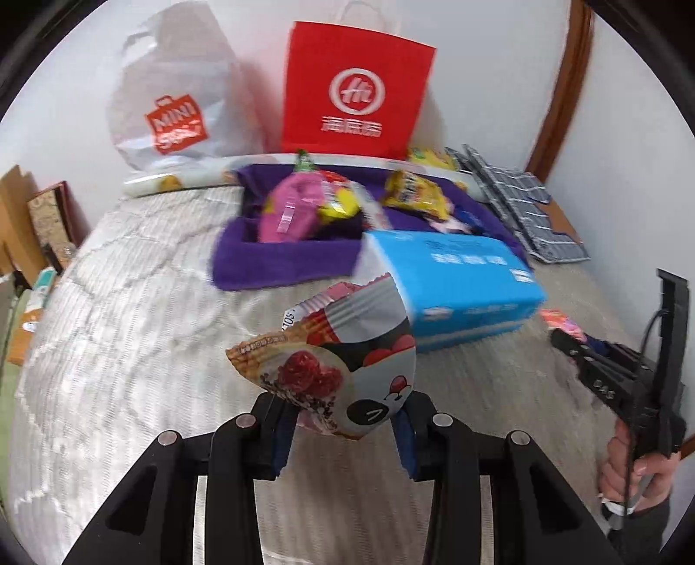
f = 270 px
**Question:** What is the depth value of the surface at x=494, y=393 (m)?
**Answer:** 0.182

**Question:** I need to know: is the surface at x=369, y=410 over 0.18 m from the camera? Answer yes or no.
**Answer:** No

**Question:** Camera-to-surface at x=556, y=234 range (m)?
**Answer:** 0.398

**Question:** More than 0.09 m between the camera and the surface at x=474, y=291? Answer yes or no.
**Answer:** Yes

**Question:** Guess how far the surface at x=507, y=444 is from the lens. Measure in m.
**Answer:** 0.062

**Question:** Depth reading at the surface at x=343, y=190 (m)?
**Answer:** 0.249

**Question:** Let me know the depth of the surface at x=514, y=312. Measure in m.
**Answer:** 0.192

